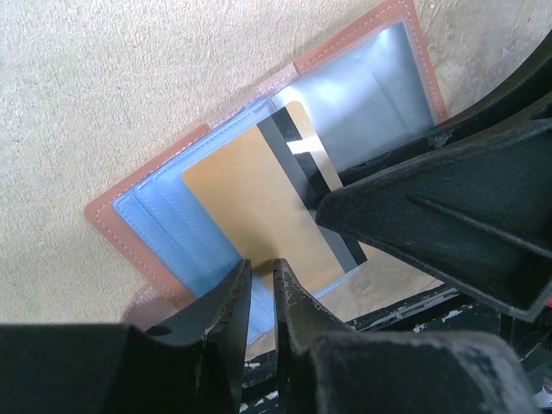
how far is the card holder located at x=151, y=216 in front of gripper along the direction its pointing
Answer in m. 0.007
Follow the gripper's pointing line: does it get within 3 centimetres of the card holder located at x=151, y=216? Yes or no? no
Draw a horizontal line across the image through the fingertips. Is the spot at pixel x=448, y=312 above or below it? below
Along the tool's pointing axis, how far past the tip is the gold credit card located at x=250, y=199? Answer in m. 0.015
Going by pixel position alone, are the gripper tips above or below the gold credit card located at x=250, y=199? below
